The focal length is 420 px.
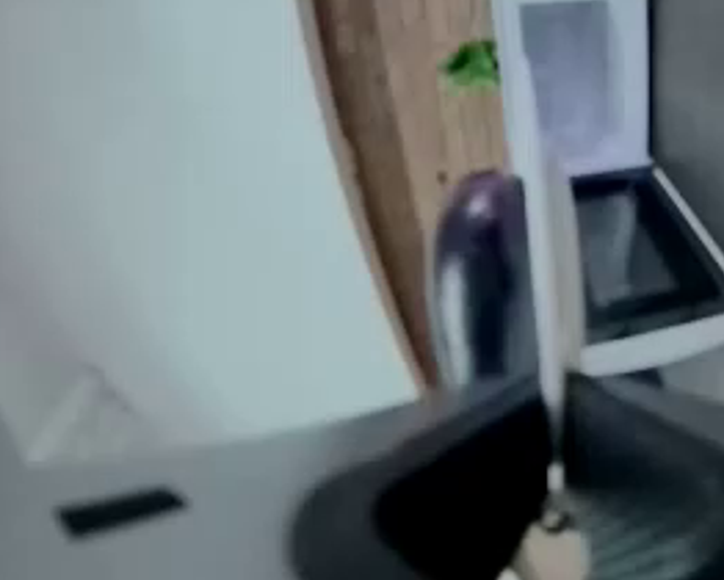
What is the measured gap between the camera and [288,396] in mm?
1574

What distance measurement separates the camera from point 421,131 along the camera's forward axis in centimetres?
98.6

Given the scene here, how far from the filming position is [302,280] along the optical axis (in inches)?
47.49

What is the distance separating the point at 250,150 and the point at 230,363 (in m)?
0.79

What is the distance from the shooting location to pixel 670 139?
45.7 centimetres

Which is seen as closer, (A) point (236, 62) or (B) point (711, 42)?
(B) point (711, 42)

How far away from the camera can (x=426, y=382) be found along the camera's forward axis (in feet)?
5.11

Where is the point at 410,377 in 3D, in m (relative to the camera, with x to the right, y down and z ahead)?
(0.141, 0.274, 1.367)

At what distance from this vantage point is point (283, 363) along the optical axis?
4.784 ft

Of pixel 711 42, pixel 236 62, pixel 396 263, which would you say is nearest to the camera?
pixel 711 42

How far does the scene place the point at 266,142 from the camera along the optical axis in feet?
3.20

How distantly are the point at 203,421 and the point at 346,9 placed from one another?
1.62 metres

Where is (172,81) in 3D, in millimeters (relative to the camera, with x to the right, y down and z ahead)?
(-473, -444, 950)

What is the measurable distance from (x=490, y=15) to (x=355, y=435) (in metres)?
0.96

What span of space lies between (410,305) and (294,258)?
39.1cm

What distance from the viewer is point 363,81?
95.0 cm

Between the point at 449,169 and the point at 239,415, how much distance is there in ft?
4.12

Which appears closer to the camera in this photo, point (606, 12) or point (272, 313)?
point (606, 12)

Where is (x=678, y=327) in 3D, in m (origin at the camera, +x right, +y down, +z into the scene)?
(0.311, 0.057, 0.350)

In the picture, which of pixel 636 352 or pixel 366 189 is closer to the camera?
pixel 636 352

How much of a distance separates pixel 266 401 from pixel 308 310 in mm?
525

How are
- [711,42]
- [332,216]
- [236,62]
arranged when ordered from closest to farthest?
[711,42]
[236,62]
[332,216]

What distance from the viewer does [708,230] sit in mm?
402
